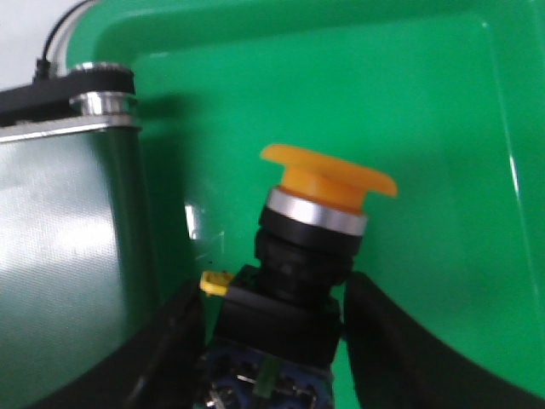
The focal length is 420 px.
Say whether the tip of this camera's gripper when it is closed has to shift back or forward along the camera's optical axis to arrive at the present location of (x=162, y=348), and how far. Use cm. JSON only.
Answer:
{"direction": "back", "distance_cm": 3.7}

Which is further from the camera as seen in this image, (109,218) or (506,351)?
(506,351)

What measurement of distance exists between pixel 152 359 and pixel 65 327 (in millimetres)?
117

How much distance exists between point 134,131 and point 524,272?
0.24 metres

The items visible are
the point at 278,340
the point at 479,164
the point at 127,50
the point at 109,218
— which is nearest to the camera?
the point at 278,340

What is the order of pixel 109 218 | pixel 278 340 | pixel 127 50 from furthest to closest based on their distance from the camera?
1. pixel 127 50
2. pixel 109 218
3. pixel 278 340

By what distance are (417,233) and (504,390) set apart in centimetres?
19.4

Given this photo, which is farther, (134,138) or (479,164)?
(479,164)

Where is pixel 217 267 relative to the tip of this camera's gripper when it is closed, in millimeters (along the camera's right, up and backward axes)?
(-34, -9, -123)

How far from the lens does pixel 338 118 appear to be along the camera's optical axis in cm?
24.8

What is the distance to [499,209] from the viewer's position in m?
0.26

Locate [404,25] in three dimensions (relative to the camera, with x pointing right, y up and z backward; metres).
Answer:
(0.077, 0.102, -0.253)

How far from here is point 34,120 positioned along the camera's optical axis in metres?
0.19

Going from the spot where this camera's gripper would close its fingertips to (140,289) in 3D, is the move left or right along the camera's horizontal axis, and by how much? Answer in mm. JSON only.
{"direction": "left", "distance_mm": 58}

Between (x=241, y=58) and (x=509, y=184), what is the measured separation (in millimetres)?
179

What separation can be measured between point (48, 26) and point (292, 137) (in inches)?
6.02

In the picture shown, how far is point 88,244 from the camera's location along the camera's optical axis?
0.17 meters

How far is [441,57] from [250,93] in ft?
0.39

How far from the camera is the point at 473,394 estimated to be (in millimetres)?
63

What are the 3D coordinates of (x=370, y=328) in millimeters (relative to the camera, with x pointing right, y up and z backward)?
(19, -27, -85)

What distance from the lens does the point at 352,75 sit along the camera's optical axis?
0.25 metres

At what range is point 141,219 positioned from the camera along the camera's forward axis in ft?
0.60

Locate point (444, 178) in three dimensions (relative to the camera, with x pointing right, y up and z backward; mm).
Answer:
(102, 10, -253)

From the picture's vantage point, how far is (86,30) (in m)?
0.22

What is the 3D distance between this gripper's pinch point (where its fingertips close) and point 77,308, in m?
0.10

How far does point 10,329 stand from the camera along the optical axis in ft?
0.55
